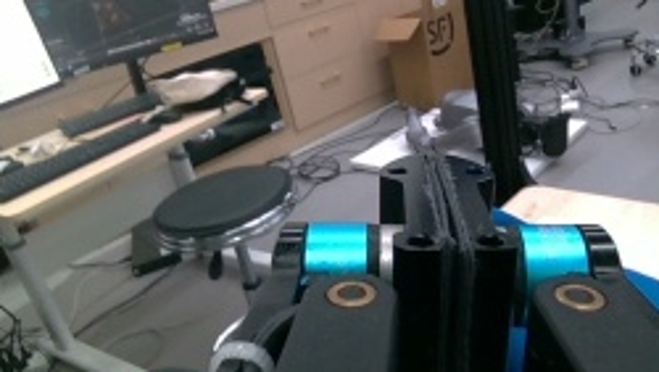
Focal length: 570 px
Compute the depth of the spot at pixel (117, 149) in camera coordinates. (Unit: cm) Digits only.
153.0
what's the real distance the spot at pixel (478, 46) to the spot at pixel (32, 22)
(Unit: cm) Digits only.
118.2
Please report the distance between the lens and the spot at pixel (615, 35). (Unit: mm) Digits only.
3456
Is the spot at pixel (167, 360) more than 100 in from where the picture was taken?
Nope.
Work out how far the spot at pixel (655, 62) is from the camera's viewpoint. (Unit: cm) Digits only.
305.2
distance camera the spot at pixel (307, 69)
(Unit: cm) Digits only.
306.7
